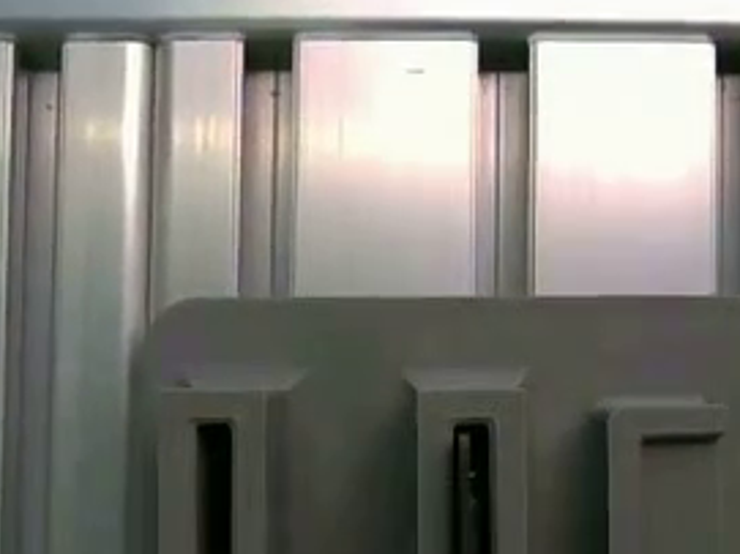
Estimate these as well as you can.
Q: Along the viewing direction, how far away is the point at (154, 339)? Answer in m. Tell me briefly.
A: Looks like 0.176m.
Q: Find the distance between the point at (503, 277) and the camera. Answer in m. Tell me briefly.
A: 0.182m.
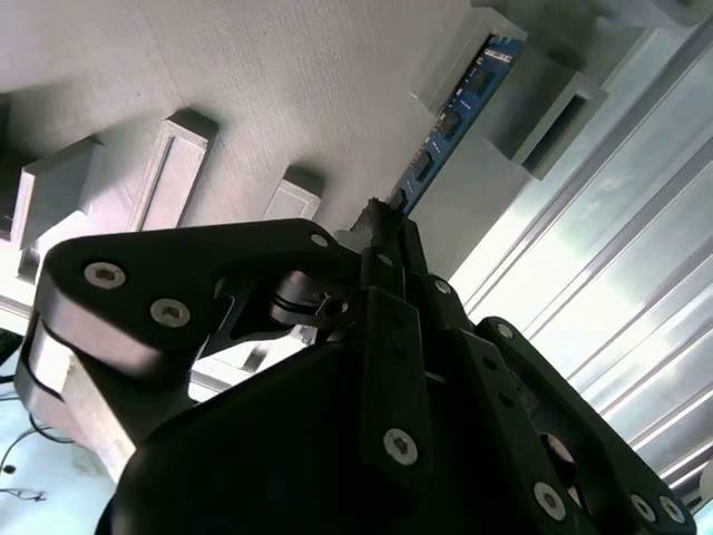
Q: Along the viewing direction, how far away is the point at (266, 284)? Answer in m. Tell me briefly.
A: Looks like 0.109m.
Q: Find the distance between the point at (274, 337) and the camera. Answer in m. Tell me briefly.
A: 0.117m.
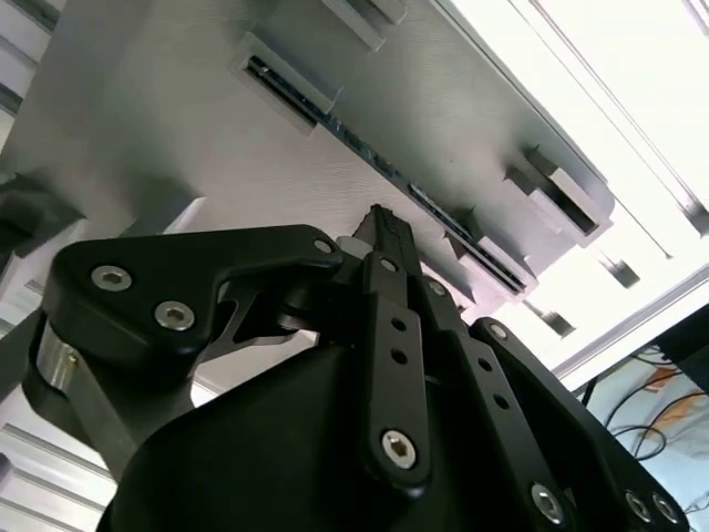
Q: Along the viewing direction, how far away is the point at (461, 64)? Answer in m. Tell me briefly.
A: Looks like 0.163m.
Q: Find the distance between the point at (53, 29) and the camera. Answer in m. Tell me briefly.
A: 0.160m.
